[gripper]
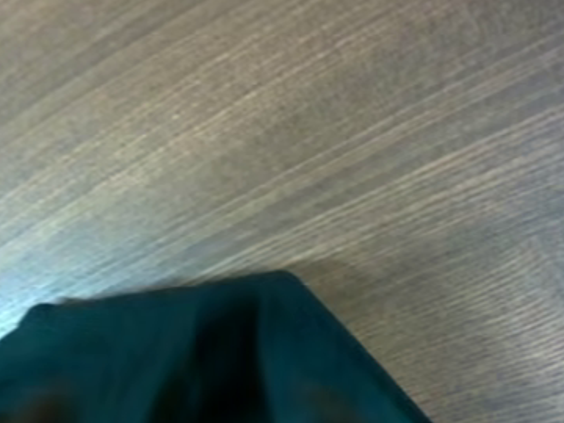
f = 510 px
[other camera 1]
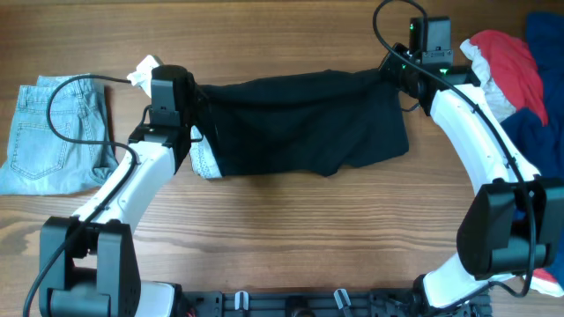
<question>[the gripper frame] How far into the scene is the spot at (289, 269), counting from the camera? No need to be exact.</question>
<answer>9 inches</answer>
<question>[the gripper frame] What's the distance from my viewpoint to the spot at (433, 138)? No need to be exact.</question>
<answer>9 inches</answer>
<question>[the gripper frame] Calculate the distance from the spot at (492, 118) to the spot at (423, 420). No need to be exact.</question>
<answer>5 inches</answer>
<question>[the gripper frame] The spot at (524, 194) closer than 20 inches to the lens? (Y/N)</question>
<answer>Y</answer>
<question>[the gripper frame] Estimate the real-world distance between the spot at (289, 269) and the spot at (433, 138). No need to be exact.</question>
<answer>3 inches</answer>
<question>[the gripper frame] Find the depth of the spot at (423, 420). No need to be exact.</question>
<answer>9 inches</answer>
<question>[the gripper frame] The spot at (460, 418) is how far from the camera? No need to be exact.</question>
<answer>9 inches</answer>
